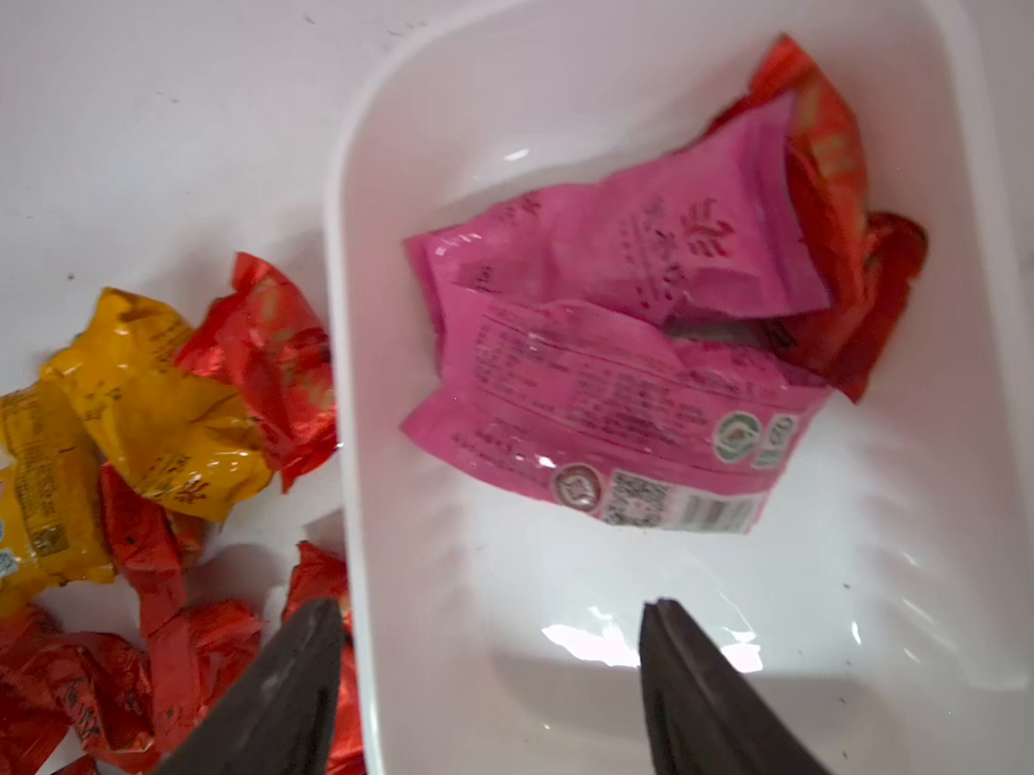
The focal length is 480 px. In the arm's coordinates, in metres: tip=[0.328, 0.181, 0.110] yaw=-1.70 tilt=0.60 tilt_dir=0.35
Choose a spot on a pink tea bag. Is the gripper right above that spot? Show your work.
Pink tea bag: pixel (643, 428)
Going straight down, the gripper lands at: (581, 508)
Gap right in the image ≈ 0.025 m
Gap up in the image ≈ 0.034 m
Image right, in the arm's axes = (cos(yaw), sin(yaw)) = (cos(-1.70), sin(-1.70)) = (-0.129, -0.992)
Image up, in the arm's axes = (-sin(yaw), cos(yaw)) = (0.992, -0.129)
Move = gap right × image right + gap up × image up = 0.025 × (-0.129, -0.992) + 0.034 × (0.992, -0.129) = (0.031, -0.029) m
Target = tip + move = (0.328, 0.181) + (0.031, -0.029) = (0.359, 0.152) m
Distance to move = √(0.031² + (-0.029)²) = 0.042 m
Lined up (within 0.02 m)? 0.042 ≥ 0.02, so no
